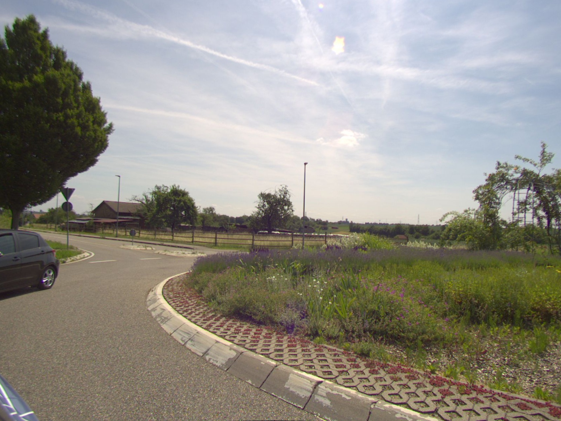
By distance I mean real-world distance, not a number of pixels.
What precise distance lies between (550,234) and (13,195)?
2168 cm

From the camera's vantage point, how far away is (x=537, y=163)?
37.7ft

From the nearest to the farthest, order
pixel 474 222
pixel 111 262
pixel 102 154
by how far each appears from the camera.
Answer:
pixel 474 222 < pixel 111 262 < pixel 102 154

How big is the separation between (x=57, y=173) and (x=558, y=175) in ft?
65.8

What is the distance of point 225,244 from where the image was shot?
114 feet

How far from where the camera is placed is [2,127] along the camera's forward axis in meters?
14.7

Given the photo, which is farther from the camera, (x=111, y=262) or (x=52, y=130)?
(x=111, y=262)

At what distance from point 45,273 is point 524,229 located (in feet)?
41.6

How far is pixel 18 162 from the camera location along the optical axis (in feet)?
50.0

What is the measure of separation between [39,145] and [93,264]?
5838mm

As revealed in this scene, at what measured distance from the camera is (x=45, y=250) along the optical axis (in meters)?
8.57

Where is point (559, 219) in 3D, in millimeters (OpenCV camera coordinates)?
(9591, 311, 12184)

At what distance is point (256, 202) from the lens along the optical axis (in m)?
53.2

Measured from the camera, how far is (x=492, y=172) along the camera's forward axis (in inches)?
468

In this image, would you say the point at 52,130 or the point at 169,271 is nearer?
the point at 169,271

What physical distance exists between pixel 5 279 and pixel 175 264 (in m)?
10.7

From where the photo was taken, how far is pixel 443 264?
20.8 ft

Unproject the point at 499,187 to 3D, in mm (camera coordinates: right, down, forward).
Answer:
(6909, -703, 11164)

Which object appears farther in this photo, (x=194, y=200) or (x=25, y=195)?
(x=194, y=200)

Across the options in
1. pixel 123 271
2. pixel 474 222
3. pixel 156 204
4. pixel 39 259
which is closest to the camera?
pixel 39 259

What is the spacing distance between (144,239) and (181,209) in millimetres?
11829

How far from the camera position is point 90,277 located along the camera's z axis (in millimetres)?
11312

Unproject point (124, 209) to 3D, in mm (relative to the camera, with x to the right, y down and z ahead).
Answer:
(-33834, -175, 75338)
